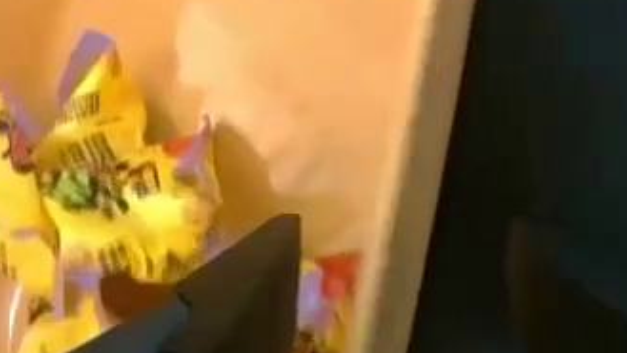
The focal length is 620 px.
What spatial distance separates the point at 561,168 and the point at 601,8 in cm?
5.2

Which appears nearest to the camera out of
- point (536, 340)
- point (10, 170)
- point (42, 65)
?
point (536, 340)

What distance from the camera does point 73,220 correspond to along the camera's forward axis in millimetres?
173

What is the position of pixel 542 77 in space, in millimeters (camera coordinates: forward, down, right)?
(189, -31, 72)

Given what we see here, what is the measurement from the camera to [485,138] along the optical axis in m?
0.193

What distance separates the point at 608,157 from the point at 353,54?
8.6 cm

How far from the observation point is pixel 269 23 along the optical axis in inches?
8.40

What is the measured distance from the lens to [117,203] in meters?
0.174

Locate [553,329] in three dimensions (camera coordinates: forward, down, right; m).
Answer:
(0.086, 0.021, 0.034)

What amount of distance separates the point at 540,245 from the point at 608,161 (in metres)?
0.105

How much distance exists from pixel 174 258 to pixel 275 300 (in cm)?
9.3

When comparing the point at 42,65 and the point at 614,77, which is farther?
the point at 42,65

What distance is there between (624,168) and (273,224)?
4.97 inches

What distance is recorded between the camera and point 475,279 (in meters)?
0.189

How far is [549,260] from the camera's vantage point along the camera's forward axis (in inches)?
3.39

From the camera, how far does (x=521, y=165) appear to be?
18.8 centimetres

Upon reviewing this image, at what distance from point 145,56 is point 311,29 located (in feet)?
0.195

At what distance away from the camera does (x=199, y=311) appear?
7.0cm

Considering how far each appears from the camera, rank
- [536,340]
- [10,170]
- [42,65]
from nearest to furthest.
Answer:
[536,340] < [10,170] < [42,65]

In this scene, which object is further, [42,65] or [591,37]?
[42,65]

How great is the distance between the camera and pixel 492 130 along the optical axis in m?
0.192

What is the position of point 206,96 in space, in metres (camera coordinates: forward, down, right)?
(0.211, -0.027, -0.036)
